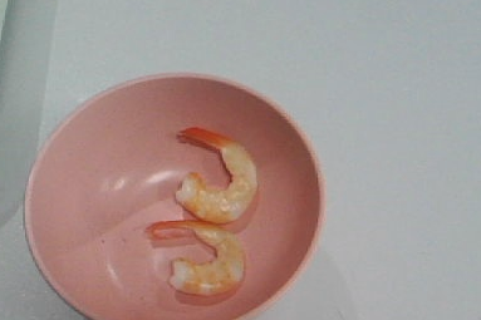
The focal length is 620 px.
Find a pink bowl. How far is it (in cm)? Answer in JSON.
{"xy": [106, 176], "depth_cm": 32.2}
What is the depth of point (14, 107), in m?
0.377
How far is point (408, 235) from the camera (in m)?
0.327
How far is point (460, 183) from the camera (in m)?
0.338
